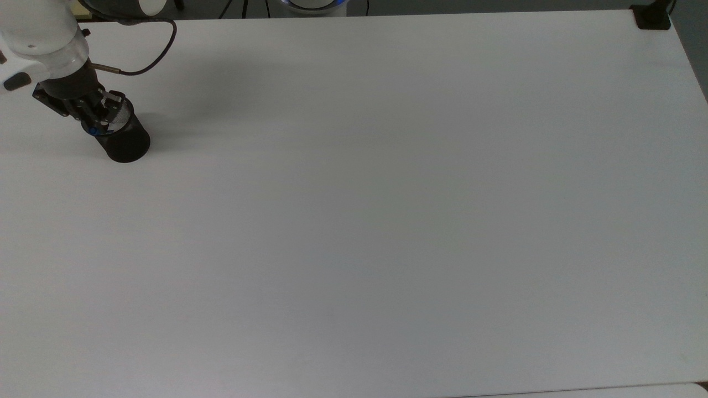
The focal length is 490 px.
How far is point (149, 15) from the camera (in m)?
0.617
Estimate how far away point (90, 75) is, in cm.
70.1
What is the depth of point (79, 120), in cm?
79.4
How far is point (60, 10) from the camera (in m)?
0.588
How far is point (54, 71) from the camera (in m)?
0.639
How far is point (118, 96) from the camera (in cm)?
75.6
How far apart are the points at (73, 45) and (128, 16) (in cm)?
9.3
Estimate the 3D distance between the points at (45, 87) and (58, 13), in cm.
13.5
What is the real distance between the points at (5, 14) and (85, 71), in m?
0.141
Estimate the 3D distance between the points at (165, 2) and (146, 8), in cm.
3.4
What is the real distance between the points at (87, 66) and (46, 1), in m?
0.137
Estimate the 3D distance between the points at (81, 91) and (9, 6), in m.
0.170
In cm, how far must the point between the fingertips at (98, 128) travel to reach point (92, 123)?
1.1
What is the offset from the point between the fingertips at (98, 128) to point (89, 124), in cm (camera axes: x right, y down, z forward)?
-0.7, -0.5, -1.3
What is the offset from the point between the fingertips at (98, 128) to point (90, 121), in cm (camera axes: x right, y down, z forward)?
-0.6, -1.0, -1.2
